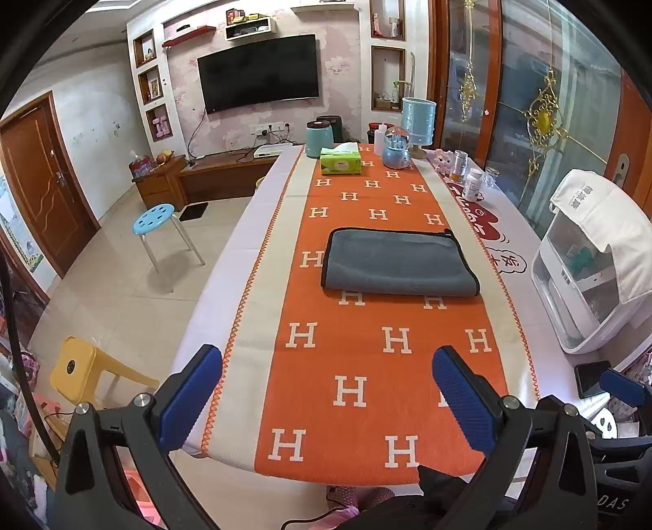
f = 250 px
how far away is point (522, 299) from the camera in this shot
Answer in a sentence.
That's 0.41 m.
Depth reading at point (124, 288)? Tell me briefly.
Looks like 1.53 m.
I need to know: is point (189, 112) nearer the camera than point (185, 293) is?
No
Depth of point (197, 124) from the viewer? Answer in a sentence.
Point (197, 124) sits about 2.01 m away.
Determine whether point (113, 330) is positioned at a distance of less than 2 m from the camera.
Yes
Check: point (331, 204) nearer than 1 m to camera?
Yes
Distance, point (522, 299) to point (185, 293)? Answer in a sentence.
That's roughly 1.71 m.
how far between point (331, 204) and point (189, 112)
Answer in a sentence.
I get 2.40 m.
